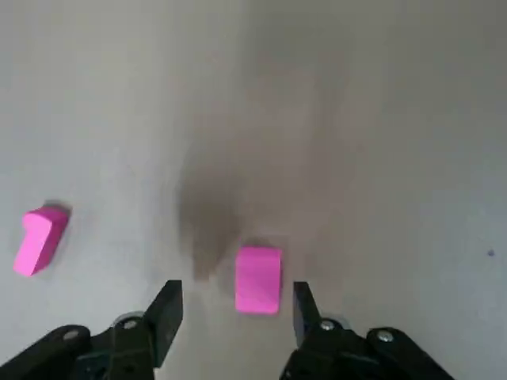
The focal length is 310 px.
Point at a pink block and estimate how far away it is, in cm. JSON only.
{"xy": [257, 263], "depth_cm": 15.2}
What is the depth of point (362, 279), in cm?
16.6
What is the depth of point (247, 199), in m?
0.161
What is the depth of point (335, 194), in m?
0.157
